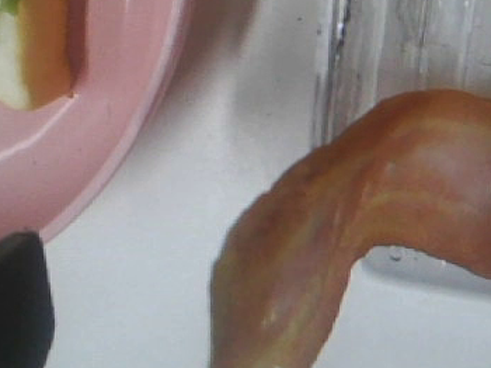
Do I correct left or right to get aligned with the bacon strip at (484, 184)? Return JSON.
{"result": "right"}
